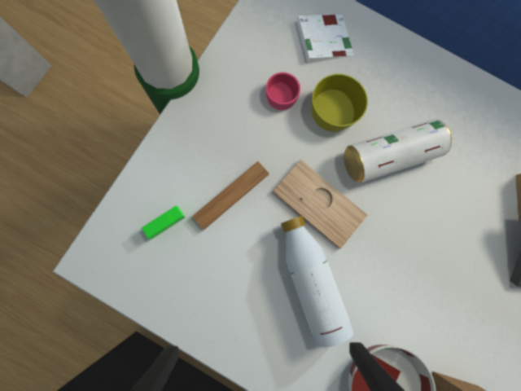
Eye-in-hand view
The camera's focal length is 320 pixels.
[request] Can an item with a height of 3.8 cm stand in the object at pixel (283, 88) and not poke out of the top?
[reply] Nope
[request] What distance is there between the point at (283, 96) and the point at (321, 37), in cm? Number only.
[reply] 10.9
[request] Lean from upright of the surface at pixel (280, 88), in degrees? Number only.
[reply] 90
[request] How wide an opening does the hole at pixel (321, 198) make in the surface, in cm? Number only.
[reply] 3.0
